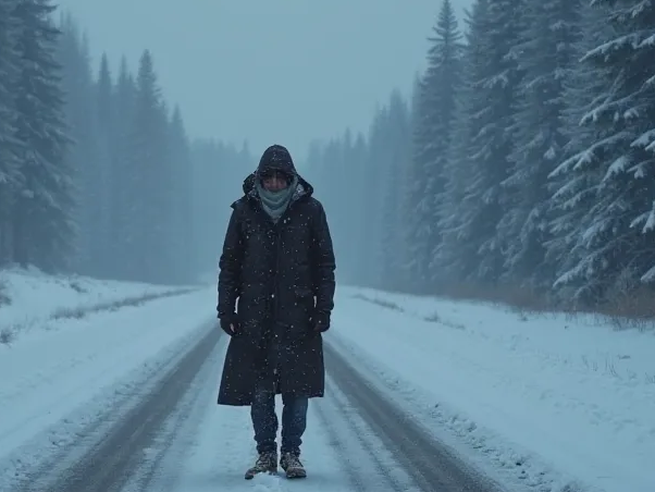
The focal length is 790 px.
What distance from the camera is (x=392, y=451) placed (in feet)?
25.3

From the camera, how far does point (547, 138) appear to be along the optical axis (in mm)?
31023

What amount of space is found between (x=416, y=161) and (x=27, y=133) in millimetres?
24915

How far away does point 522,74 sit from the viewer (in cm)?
3525

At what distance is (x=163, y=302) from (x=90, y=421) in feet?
86.4

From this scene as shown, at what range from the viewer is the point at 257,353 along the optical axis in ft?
22.3

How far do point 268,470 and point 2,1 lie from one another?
3432 cm

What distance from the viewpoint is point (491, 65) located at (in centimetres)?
3616

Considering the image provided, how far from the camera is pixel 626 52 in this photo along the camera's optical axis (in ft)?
67.6

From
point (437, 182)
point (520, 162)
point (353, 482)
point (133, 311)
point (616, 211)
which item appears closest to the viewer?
point (353, 482)

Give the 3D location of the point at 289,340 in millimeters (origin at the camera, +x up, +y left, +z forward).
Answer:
(-788, 323, 6695)

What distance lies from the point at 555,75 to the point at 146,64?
4618cm

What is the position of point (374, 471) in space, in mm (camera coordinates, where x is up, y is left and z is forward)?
(-1911, -392, 6891)

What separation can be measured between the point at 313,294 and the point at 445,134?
42.1m

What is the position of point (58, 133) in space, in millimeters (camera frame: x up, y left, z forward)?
(5902, 14146, 40099)

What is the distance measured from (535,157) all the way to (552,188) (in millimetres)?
1996

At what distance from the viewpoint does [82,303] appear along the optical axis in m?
27.9

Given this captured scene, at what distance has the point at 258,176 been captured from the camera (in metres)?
6.56

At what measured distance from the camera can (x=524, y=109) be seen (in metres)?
32.7

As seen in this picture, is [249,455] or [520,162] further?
[520,162]

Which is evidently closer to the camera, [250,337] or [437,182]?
[250,337]

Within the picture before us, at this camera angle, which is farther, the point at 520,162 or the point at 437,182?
the point at 437,182

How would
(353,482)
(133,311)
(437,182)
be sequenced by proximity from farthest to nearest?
1. (437,182)
2. (133,311)
3. (353,482)
